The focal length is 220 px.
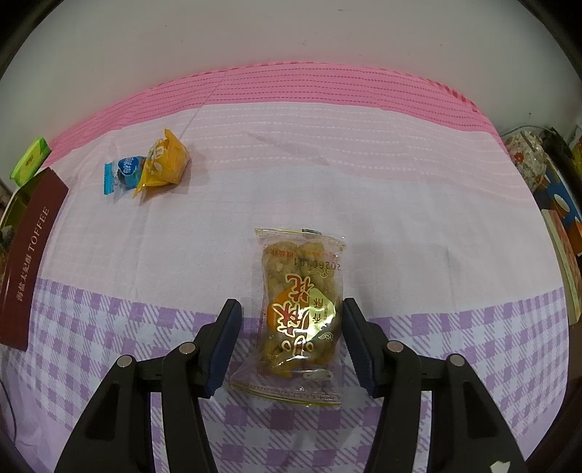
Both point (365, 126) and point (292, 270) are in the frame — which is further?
point (365, 126)

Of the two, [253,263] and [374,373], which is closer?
[374,373]

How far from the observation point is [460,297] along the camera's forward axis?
124 mm

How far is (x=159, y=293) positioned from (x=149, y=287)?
1.0cm

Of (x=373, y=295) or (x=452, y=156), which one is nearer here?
(x=373, y=295)

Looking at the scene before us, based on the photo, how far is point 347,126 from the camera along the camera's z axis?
0.20m

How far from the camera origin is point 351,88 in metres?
0.25

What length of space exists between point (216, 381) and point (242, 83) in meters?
0.35

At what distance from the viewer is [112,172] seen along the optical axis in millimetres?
161

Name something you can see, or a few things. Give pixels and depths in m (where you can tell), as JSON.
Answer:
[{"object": "clear snack packet", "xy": [300, 320]}, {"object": "tablecloth", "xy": [418, 218], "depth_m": 0.153}]

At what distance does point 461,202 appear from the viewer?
0.16 metres

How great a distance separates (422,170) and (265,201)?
0.15 m

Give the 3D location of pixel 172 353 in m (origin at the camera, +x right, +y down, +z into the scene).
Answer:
(-0.045, 0.041, 0.071)

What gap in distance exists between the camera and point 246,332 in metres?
0.12

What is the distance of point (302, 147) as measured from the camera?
18.7 centimetres

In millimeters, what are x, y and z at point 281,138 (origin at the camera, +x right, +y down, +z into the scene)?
(-8, -102, 194)

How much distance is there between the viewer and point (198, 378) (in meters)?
0.07
